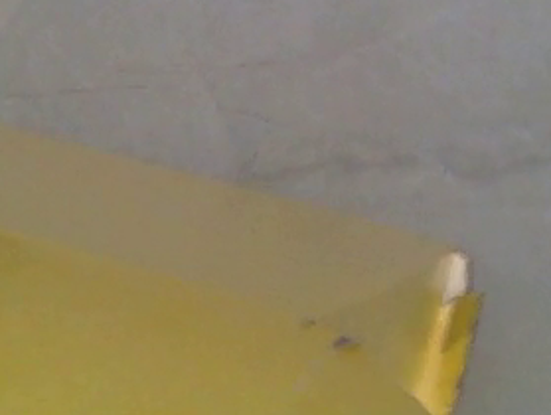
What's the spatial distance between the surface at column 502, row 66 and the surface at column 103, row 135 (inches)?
~5.1 inches
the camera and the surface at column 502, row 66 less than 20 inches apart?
Yes.
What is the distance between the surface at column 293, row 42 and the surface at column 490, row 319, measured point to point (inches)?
The distance is about 4.3 inches.
